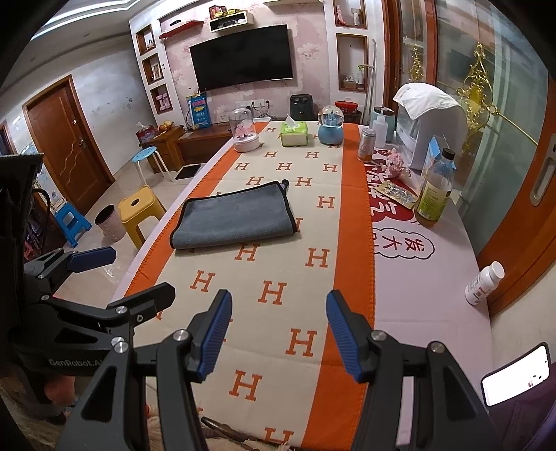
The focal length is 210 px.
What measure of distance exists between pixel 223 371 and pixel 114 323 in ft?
0.886

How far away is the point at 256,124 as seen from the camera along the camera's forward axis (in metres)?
0.992

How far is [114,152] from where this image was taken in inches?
100.73

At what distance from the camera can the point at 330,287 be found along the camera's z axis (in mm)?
379

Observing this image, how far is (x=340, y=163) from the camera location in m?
0.655

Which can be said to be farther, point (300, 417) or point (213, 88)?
point (213, 88)

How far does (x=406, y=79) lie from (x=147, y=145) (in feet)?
8.918

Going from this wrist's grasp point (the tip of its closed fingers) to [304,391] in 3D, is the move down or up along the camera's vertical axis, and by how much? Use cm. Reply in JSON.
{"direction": "down", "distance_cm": 19.7}

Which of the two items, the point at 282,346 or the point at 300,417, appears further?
the point at 282,346

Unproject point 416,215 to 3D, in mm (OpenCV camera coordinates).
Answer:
(348, -59, 457)

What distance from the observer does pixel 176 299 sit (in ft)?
1.277

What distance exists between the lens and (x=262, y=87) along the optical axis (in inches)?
73.36

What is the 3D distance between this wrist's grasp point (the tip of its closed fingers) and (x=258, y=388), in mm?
246

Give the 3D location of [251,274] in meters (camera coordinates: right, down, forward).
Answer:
(-0.054, 0.072, 0.415)

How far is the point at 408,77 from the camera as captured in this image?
854 millimetres

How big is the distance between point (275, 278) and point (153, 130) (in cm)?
267.5

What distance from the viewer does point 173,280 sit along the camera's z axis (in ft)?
1.382

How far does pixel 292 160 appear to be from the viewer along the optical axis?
2.256 ft

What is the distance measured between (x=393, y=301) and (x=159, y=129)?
2.853 metres

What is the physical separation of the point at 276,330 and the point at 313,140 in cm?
72.8

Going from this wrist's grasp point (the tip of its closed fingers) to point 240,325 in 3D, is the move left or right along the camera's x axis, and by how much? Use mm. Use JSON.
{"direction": "left", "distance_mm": 68}

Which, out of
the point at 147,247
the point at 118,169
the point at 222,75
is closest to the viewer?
the point at 147,247

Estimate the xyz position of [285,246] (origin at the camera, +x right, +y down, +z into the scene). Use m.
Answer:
(0.013, 0.016, 0.453)

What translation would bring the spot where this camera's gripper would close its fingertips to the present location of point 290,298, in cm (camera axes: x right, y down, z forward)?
(1.9, 7.1, 24.5)

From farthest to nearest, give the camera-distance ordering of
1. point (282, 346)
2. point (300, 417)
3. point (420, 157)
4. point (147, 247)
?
1. point (420, 157)
2. point (147, 247)
3. point (282, 346)
4. point (300, 417)

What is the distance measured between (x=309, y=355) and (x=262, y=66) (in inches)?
92.67
